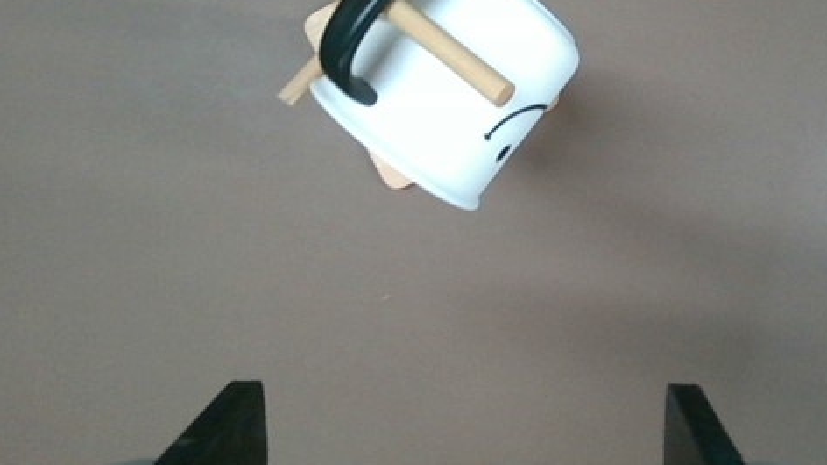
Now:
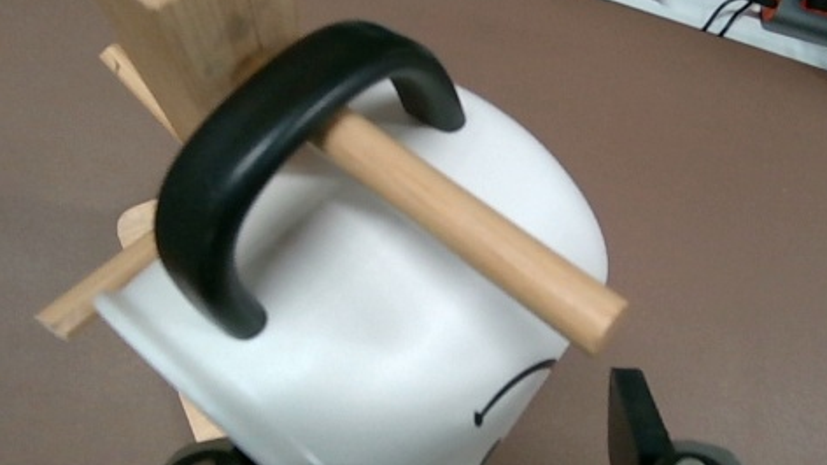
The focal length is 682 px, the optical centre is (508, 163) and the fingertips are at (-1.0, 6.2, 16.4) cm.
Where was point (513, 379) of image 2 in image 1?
[508, 116]
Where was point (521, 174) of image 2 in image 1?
[503, 12]
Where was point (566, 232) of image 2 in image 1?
[533, 43]
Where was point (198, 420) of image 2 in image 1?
[376, 154]
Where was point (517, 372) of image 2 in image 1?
[510, 112]
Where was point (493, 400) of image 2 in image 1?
[495, 128]
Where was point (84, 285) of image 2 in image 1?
[300, 74]
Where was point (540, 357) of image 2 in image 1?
[526, 103]
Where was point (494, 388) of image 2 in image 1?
[494, 122]
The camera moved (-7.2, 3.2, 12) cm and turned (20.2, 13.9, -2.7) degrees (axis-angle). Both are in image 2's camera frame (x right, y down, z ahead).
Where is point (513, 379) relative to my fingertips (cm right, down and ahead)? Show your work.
Match in image 1: (508, 116)
Lens distortion: small
Corrected for the turn = (508, 116) rotated by (-20.2, -13.9, 2.7) degrees = (330, 361)
Disparity in x = 330 - 513 = -183 px
Pixels from centre = 330 - 508 = -178 px
Depth = (focal length * move right - pixels from centre * move ahead) / disparity = (682 * (-7.2) - (-178) * 12) / (-183) = (-4910.4 - (-2136)) / (-183) = -2774.4 / (-183) = 15.2 cm
Right of the camera = (x - centre x) * depth / focal length = (513 - 508) * 15.2 / 682 = 0.1 cm
Down from the camera = (y - centre y) * depth / focal length = (379 - 163) * 15.2 / 682 = 4.8 cm
From the fingertips = (right, down, depth) - fingertips = (0.1, 4.8, 15.2) - (-1.0, 6.2, 16.4) = (1.1, -1.4, -1.2) cm
Would the fingertips close on that exact spot? maybe
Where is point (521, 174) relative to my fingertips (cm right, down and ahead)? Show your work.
Match in image 1: (503, 12)
Lens distortion: small
Corrected for the turn = (503, 12) rotated by (-20.2, -13.9, 2.7) degrees = (335, 252)
Disparity in x = 335 - 521 = -186 px
Pixels from centre = 335 - 508 = -173 px
Depth = (focal length * move right - pixels from centre * move ahead) / disparity = (682 * (-7.2) - (-173) * 12) / (-186) = (-4910.4 - (-2076)) / (-186) = -2834.4 / (-186) = 15.2 cm
Right of the camera = (x - centre x) * depth / focal length = (521 - 508) * 15.2 / 682 = 0.3 cm
Down from the camera = (y - centre y) * depth / focal length = (174 - 163) * 15.2 / 682 = 0.2 cm
From the fingertips = (right, down, depth) - fingertips = (0.3, 0.2, 15.2) - (-1.0, 6.2, 16.4) = (1.3, -6.0, -1.2) cm
Would the fingertips close on that exact spot? no
